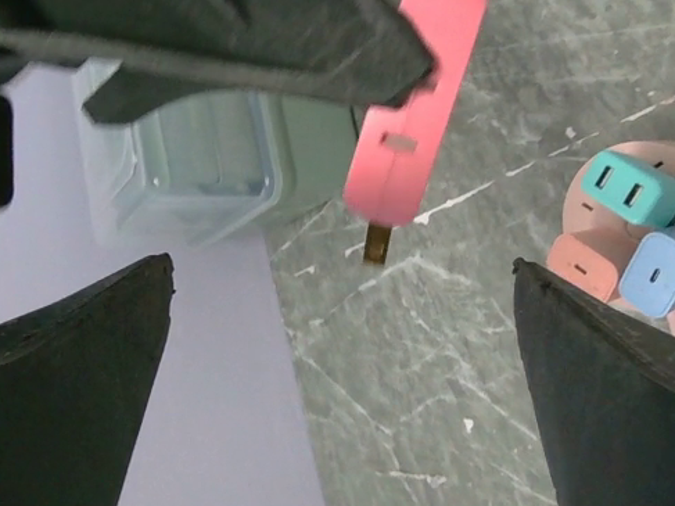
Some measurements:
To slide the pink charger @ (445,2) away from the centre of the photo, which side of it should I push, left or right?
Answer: Left
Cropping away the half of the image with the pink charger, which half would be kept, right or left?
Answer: Left
